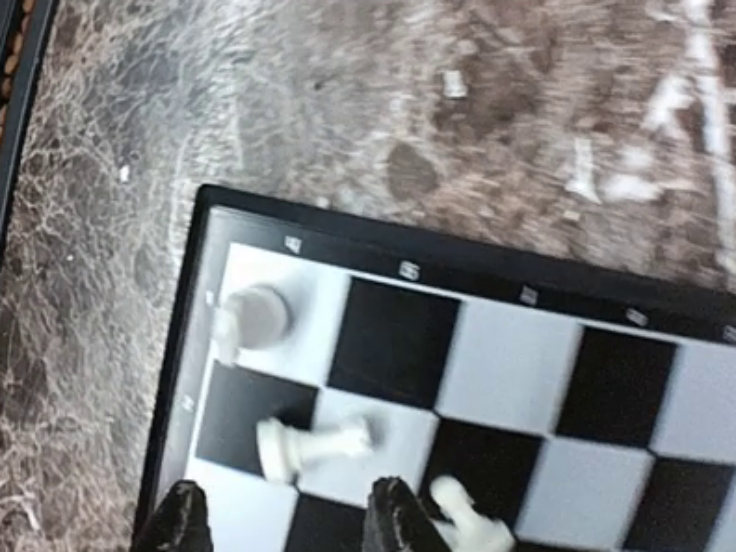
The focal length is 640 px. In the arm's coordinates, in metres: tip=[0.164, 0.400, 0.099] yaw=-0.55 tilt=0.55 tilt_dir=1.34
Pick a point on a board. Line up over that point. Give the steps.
Board: pixel (694, 443)
Spot straight below the gripper: (339, 398)
Error right in the picture ≈ 0.102 m
Error up in the picture ≈ -0.016 m
Picture right, in the arm's axes = (cos(yaw), sin(yaw)) = (cos(-0.55), sin(-0.55)) = (0.853, -0.523)
Picture up, in the arm's axes = (-sin(yaw), cos(yaw)) = (0.523, 0.853)
Move = error right × picture right + error up × picture up = 0.102 × (0.853, -0.523) + (-0.016) × (0.523, 0.853) = (0.079, -0.067) m
Goal = tip + move = (0.164, 0.400) + (0.079, -0.067) = (0.243, 0.333) m
Length of the move = √(0.079² + (-0.067)²) = 0.104 m
Already lined up (within 0.02 m)? 0.104 ≥ 0.02, so no
